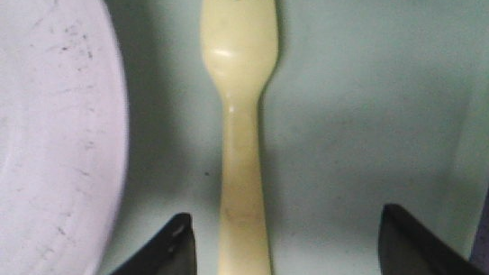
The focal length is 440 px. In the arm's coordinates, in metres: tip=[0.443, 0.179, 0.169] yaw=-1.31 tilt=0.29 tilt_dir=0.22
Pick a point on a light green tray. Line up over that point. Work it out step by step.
Light green tray: at (407, 13)
Where the gripper would land: (294, 199)
Gap right in the picture ≈ 0.043 m
Gap up in the picture ≈ 0.067 m
Picture right, in the arm's axes = (cos(yaw), sin(yaw)) = (cos(-1.31), sin(-1.31)) = (0.258, -0.966)
Picture up, in the arm's axes = (-sin(yaw), cos(yaw)) = (0.966, 0.258)
Move = gap right · picture right + gap up · picture up = 0.043 · (0.258, -0.966) + 0.067 · (0.966, 0.258) = (0.076, -0.024) m
Goal = tip + move = (0.443, 0.179) + (0.076, -0.024) = (0.519, 0.155) m
Length of the move = √(0.076² + (-0.024)²) = 0.080 m
Lined up before moving (within 0.02 m)? 0.080 ≥ 0.02, so no
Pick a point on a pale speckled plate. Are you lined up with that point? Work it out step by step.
Pale speckled plate: at (63, 92)
Where the gripper would land: (294, 199)
Gap right in the picture ≈ -0.076 m
Gap up in the picture ≈ 0.041 m
Picture right, in the arm's axes = (cos(yaw), sin(yaw)) = (cos(-1.31), sin(-1.31)) = (0.258, -0.966)
Picture up, in the arm's axes = (-sin(yaw), cos(yaw)) = (0.966, 0.258)
Move = gap right · picture right + gap up · picture up = -0.076 · (0.258, -0.966) + 0.041 · (0.966, 0.258) = (0.020, 0.084) m
Goal = tip + move = (0.443, 0.179) + (0.020, 0.084) = (0.463, 0.263) m
Length of the move = √(0.020² + 0.084²) = 0.086 m
Lined up (within 0.02 m)? 0.086 ≥ 0.02, so no
